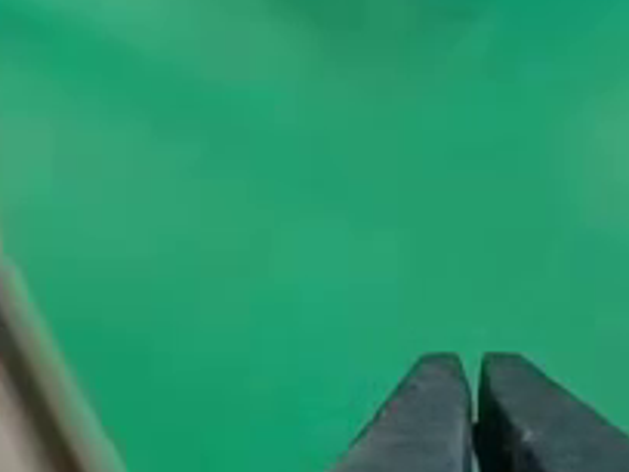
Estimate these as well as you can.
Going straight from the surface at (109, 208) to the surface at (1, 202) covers 5.7 cm.
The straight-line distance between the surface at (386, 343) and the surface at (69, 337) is 11.9 cm.
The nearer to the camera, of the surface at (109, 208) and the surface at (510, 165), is the surface at (510, 165).
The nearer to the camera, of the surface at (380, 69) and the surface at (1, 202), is the surface at (380, 69).
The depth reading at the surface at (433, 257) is 23.7 cm.
